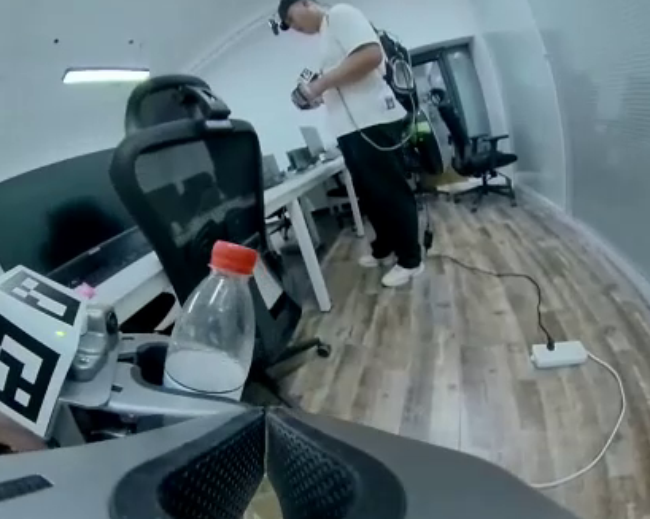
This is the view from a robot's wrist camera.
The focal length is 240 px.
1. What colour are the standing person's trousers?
Black
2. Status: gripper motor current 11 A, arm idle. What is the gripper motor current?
11 A
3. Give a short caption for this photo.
Person standing in an office
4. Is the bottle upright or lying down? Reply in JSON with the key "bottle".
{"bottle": "upright"}
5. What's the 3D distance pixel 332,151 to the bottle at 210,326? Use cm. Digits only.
324.1
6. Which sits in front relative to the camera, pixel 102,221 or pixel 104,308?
pixel 104,308
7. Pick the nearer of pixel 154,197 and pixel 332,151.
pixel 154,197
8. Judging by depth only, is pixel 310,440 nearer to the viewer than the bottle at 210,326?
Yes.
